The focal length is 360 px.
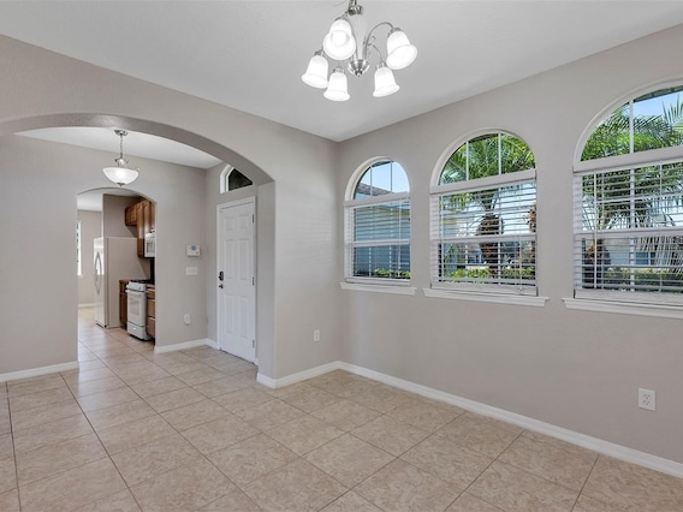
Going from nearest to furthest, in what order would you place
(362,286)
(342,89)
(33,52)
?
1. (342,89)
2. (33,52)
3. (362,286)

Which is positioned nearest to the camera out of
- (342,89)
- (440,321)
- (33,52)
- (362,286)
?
(342,89)

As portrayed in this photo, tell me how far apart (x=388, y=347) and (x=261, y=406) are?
1383 mm

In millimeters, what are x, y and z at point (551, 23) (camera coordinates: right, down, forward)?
(1240, -1379, 2163)

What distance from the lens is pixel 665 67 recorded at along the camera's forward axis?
89.1 inches

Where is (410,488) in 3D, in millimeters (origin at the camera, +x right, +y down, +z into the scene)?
(398, 1351, 2096)

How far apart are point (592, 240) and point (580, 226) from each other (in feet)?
0.41

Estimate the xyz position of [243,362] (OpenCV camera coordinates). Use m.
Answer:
(-1.24, 1.34, 4.47)

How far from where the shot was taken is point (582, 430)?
2.55 m

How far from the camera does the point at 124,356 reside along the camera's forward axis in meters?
4.71

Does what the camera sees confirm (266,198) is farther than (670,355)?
Yes

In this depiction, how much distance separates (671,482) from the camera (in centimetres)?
216

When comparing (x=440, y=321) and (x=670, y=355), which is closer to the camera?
(x=670, y=355)

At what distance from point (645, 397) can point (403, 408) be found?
168cm

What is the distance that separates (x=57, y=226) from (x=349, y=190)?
3.40 metres

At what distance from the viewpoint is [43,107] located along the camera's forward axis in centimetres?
227

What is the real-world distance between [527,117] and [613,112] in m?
0.53

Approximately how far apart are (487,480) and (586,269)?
1.57 metres

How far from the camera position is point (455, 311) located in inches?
127

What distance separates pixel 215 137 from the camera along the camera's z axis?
3.11 m

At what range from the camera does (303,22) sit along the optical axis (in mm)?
2077

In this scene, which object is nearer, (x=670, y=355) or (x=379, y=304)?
(x=670, y=355)

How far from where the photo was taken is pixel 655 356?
2292 millimetres
